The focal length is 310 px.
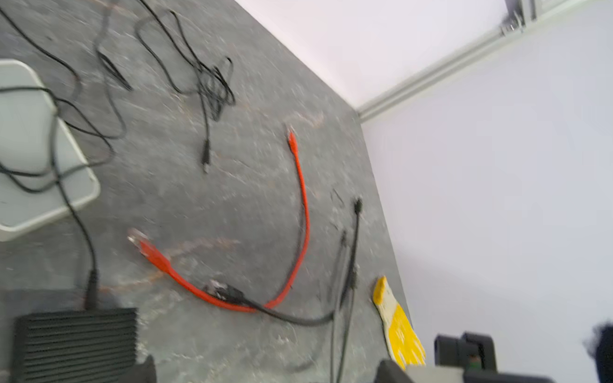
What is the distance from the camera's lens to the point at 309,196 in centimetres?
52.2

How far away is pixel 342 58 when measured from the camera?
0.766m

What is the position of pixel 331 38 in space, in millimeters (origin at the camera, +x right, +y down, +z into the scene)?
(47, -307, 706)

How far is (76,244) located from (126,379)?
18.1 cm

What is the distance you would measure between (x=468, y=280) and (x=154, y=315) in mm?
701

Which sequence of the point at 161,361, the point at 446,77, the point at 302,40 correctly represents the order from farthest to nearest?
1. the point at 446,77
2. the point at 302,40
3. the point at 161,361

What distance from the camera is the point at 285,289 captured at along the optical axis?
38.5cm

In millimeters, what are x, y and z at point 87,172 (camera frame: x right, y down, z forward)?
(-161, -13, 210)

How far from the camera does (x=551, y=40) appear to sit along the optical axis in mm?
767

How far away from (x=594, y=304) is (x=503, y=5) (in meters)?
0.576

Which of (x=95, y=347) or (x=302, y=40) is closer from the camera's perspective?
(x=95, y=347)

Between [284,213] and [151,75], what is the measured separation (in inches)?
9.20

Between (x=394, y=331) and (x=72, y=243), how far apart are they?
0.548m

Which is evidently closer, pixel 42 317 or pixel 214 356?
pixel 42 317

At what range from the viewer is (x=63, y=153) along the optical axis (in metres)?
0.201

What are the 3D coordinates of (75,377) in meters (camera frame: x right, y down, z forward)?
(-0.135, 0.102, 0.163)

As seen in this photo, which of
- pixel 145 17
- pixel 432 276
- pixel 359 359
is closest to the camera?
pixel 145 17

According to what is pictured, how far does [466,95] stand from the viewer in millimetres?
835

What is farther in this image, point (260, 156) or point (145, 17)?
point (260, 156)

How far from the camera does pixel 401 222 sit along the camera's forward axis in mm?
848

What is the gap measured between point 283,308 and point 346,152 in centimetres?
42.6

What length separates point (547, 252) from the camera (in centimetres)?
69.8

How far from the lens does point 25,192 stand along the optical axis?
17.5cm
